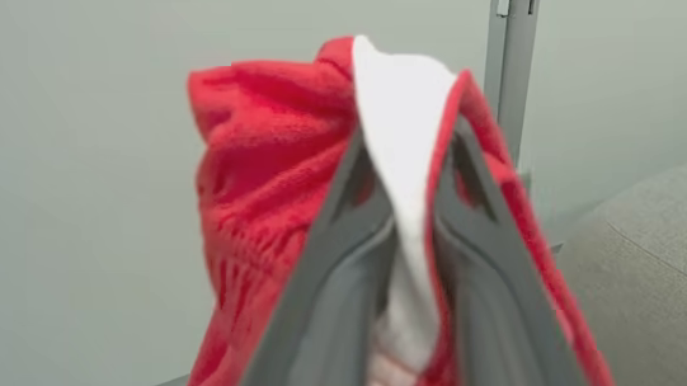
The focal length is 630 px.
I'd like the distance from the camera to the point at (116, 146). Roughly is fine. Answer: 60 centimeters
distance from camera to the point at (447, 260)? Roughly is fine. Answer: 8 centimeters
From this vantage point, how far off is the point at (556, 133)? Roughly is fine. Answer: 89 centimeters
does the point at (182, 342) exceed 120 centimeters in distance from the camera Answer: no
